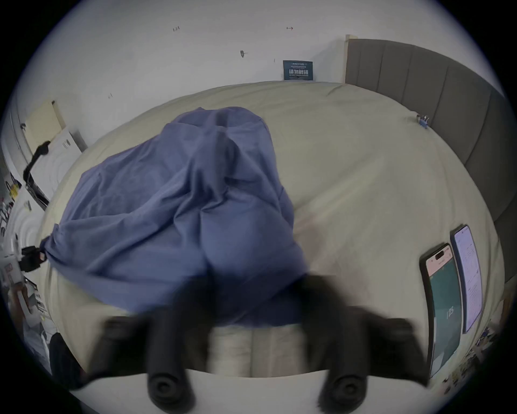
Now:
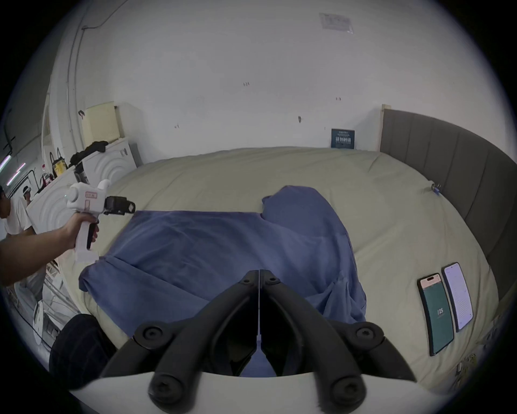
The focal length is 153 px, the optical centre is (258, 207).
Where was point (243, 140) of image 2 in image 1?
[179, 89]
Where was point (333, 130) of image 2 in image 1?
[285, 62]
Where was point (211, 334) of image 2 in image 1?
on the gripper
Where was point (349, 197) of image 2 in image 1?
[292, 119]
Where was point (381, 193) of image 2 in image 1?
[345, 115]
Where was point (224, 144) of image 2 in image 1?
[160, 99]
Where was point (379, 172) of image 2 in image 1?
[343, 96]
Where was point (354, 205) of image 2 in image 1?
[299, 128]
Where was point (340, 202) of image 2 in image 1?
[274, 126]
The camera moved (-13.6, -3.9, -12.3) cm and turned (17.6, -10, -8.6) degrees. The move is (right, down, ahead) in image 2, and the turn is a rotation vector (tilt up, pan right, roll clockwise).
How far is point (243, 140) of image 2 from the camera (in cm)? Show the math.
Match in image 1: (179, 89)
Lens distortion: too large to triangulate
Estimated depth ≈ 106.1 cm
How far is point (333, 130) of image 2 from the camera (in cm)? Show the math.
Match in image 1: (285, 62)
Lens distortion: too large to triangulate
Estimated depth ≈ 89.3 cm
